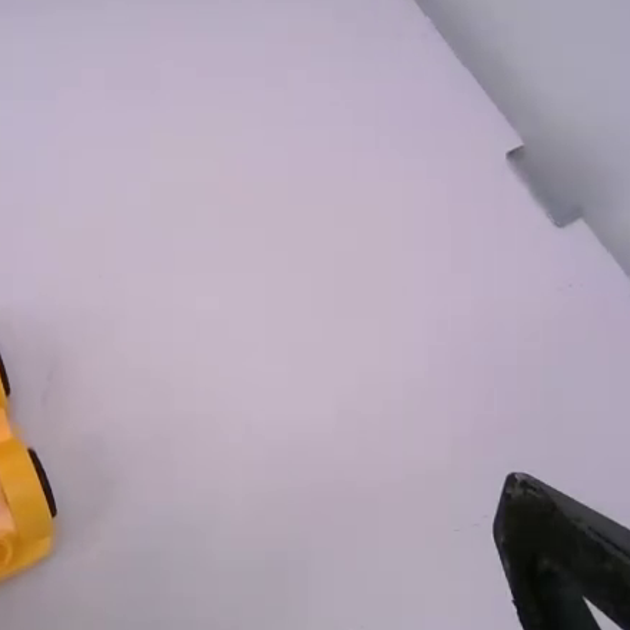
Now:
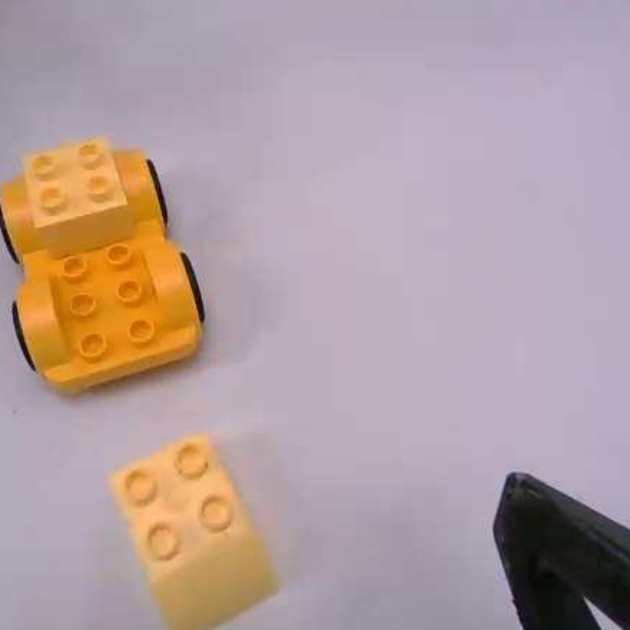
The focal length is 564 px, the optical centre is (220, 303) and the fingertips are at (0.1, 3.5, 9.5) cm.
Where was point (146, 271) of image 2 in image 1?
out of view
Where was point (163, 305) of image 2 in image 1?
[17, 518]
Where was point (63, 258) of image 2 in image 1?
out of view
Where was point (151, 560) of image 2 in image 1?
out of view
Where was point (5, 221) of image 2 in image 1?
out of view
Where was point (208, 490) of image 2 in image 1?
out of view
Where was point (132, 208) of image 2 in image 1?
out of view
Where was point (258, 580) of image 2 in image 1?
out of view
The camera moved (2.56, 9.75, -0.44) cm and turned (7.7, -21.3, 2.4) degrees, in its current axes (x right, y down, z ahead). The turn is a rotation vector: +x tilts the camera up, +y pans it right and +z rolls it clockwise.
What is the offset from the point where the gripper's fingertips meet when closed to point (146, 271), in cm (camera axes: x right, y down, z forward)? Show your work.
In image 1: out of view, so can't triangulate
Depth ≈ 19.6 cm
Right of the camera = (x − centre x) × depth / focal length = (146 − 220) × 19.6 / 564 = -2.6 cm
Down from the camera = (y − centre y) × depth / focal length = (271 − 303) × 19.6 / 564 = -1.1 cm
Offset = (right, down, depth) − fingertips = (-2.6, -1.1, 19.6) − (0.1, 3.5, 9.5) = (-2.7, -4.6, 10.1) cm
Between the fingers? no
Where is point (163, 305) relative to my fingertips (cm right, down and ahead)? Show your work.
In image 1: (17, 518)
Lens distortion: small
Corrected for the turn = (17, 518) rotated by (-7.7, 21.3, -2.4) degrees = (240, 599)
Parallax in y = 599 − 305 = 294 px
Pixels from centre = 599 − 303 = 296 px
Depth = (focal length × move down − pixels from centre × move ahead) / parallax = (564 × 9.75 − 296 × (-0.44)) / 294 = (5499 − (-130.24)) / 294 = 5629.24 / 294 = 19.1 cm
Right of the camera = (x − centre x) × depth / focal length = (163 − 220) × 19.1 / 564 = -1.9 cm
Down from the camera = (y − centre y) × depth / focal length = (305 − 303) × 19.1 / 564 = 0.1 cm
Offset = (right, down, depth) − fingertips = (-1.9, 0.1, 19.1) − (0.1, 3.5, 9.5) = (-2.0, -3.4, 9.6) cm
Between the fingers? no
